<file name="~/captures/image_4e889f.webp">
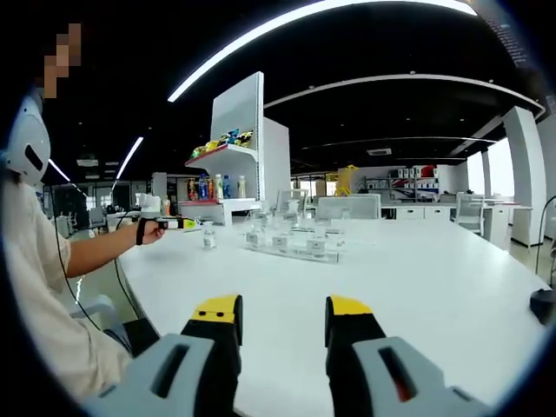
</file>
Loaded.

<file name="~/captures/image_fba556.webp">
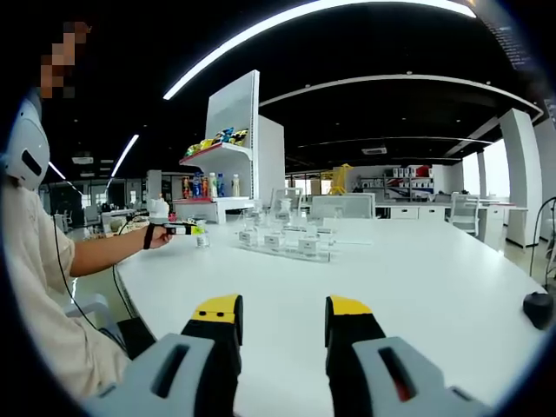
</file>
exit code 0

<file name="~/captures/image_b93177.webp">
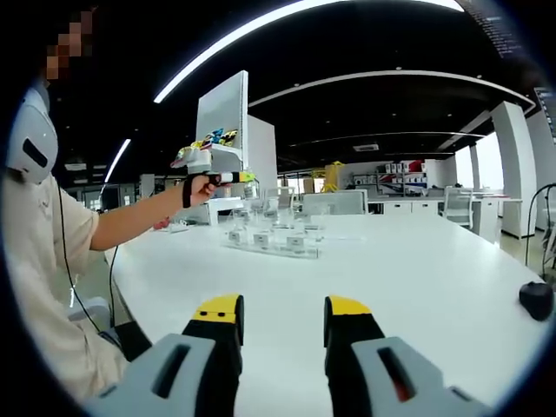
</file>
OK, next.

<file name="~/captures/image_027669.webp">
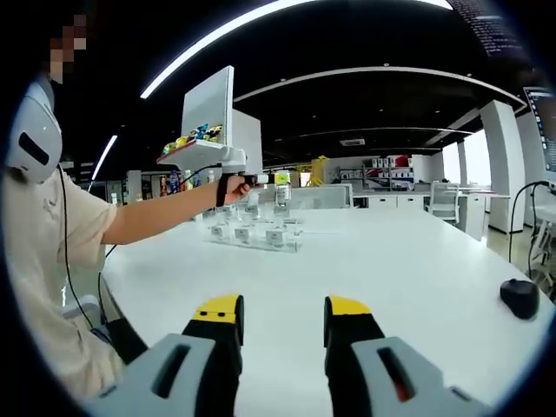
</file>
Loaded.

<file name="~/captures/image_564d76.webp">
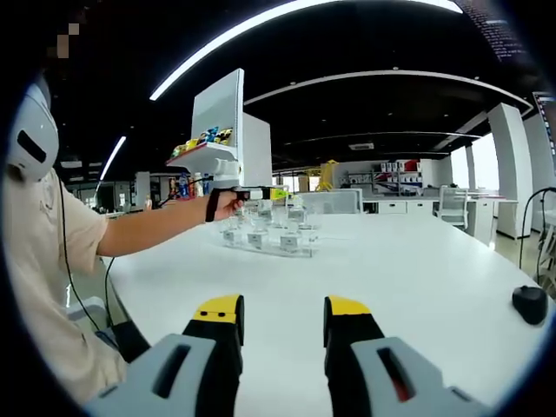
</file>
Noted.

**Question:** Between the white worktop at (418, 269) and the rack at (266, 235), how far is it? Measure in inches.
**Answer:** 15.9 inches.

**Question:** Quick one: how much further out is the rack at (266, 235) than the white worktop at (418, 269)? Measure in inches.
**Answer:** 9.0 inches.

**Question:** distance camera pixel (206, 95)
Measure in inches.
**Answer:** 59.4 inches.

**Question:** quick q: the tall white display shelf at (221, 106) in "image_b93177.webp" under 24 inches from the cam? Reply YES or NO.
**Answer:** NO.

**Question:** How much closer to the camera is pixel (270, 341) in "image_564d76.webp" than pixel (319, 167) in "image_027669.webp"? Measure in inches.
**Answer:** 99.8 inches.

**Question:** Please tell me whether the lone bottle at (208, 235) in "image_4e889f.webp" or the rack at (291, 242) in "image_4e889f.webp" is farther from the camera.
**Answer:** The lone bottle.

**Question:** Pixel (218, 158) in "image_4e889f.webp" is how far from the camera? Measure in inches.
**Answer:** 52.6 inches.

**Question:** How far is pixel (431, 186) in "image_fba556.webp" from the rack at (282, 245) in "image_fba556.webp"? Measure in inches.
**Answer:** 240.6 inches.

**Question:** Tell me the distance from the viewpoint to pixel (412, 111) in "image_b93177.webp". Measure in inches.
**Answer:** 113.8 inches.

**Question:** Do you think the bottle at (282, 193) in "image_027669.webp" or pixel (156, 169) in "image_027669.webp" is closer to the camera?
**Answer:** The bottle at (282, 193) in "image_027669.webp".

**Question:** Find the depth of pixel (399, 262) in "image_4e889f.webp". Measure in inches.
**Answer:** 14.6 inches.

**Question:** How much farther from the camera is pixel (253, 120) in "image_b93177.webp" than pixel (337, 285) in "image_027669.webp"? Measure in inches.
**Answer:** 121.5 inches.

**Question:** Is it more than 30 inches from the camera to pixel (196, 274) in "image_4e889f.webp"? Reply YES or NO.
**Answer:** NO.

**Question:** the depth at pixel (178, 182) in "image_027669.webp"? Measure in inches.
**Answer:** 48.9 inches.

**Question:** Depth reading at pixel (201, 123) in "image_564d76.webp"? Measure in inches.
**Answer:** 61.4 inches.

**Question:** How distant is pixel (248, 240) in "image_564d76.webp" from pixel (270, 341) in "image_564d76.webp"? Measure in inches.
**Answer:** 14.9 inches.

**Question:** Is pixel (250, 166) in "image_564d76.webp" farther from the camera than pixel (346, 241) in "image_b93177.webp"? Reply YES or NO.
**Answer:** YES.

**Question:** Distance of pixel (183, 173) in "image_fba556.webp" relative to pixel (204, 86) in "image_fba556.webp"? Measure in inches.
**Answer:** 153.3 inches.

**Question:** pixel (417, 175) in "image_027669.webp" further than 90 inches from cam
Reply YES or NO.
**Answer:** YES.

